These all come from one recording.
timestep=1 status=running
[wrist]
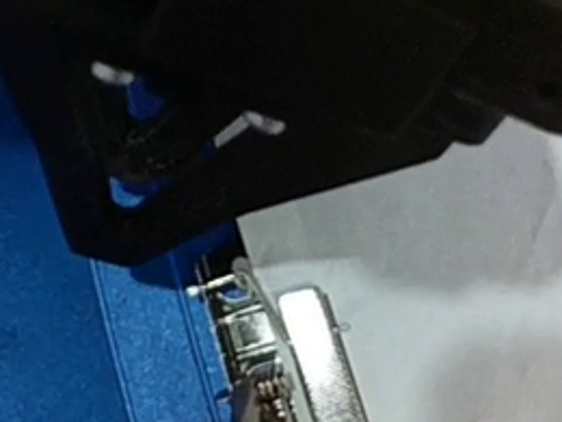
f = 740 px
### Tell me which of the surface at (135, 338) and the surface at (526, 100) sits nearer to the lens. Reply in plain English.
The nearer to the camera, of the surface at (135, 338) and the surface at (526, 100), is the surface at (526, 100).

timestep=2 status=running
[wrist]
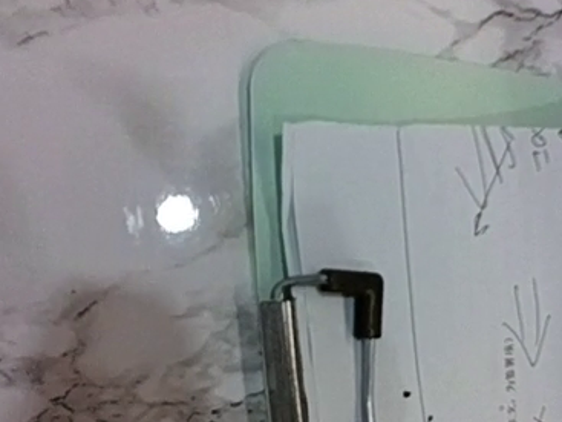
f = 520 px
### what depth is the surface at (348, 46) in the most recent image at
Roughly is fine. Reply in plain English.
Along the camera's viewing axis, the surface at (348, 46) in the most recent image is 14 cm out.

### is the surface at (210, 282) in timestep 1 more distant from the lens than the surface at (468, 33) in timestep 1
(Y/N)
Y.

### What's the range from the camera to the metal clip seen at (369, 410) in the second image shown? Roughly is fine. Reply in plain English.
Along the camera's viewing axis, the metal clip seen at (369, 410) in the second image shown is 12 cm out.

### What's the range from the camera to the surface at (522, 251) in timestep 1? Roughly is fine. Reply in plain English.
From the lens, the surface at (522, 251) in timestep 1 is about 16 cm away.

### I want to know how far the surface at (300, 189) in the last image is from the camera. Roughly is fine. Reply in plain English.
Measured from the camera, the surface at (300, 189) in the last image is 13 cm away.

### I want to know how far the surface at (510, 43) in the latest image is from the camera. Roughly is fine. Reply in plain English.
Relative to the camera, the surface at (510, 43) in the latest image sits at a depth of 16 cm.

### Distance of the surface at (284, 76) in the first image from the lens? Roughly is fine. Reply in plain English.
In camera coordinates, the surface at (284, 76) in the first image has a depth of 7 cm.

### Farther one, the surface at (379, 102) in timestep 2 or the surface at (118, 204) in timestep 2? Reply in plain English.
In terms of distance to the camera, between the surface at (379, 102) in timestep 2 and the surface at (118, 204) in timestep 2 the larger belongs to the surface at (379, 102) in timestep 2.

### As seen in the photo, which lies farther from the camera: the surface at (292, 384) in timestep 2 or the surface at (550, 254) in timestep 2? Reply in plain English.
Of the surface at (292, 384) in timestep 2 and the surface at (550, 254) in timestep 2, the camera is farther from the surface at (550, 254) in timestep 2.

